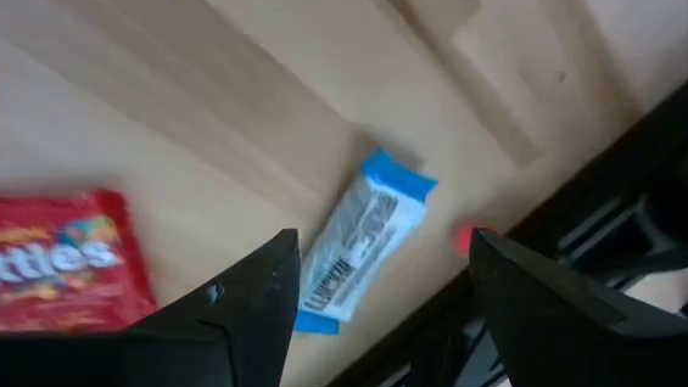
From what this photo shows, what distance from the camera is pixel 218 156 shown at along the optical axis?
141 mm

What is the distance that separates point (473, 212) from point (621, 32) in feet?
0.300

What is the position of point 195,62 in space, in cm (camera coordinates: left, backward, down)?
(4.6, -12.3, -4.1)

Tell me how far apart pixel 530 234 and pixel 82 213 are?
0.599ft

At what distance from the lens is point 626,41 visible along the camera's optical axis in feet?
0.480

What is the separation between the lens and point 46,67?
0.381 feet

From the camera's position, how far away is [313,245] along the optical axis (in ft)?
0.547

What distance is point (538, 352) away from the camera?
0.250 ft

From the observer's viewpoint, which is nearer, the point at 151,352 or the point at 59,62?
the point at 151,352

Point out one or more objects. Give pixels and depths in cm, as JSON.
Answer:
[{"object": "blue-and-white sweet", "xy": [354, 245], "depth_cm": 15.9}]

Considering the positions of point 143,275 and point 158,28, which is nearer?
point 158,28

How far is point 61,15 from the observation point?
4.31 inches

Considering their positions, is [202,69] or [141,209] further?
[141,209]

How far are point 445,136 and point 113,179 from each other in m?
0.121

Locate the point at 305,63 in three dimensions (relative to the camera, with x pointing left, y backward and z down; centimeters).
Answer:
(1.3, -12.9, -4.2)

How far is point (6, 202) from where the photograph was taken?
12.7 cm

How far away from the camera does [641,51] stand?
150 mm

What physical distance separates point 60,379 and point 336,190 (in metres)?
0.126
